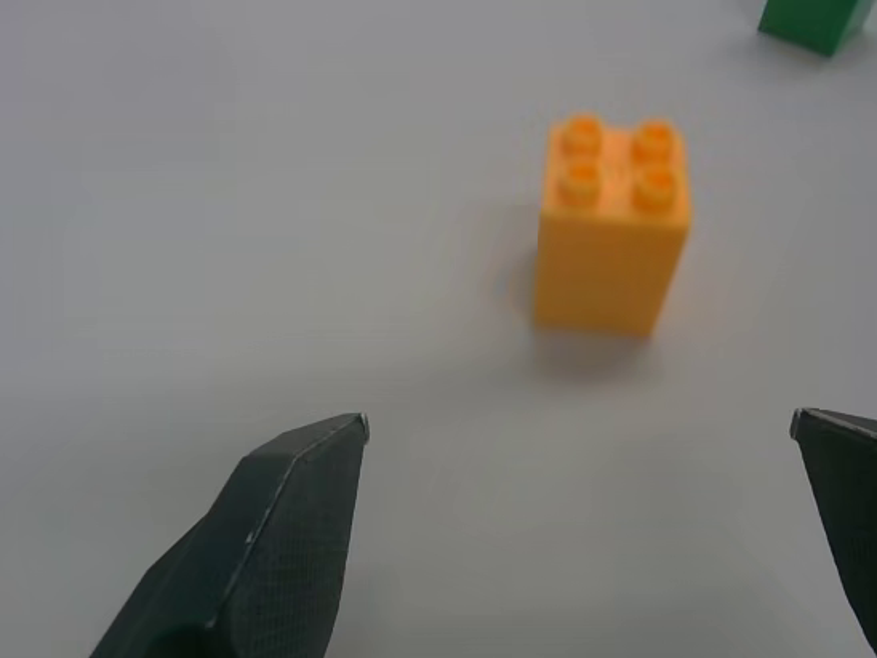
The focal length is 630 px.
The real width of the yellow-orange cube at pixel column 616, row 221 is roughly 1.2 inches.
Physically, the yellow-orange cube at pixel column 616, row 221 is about 1.9 inches in length.
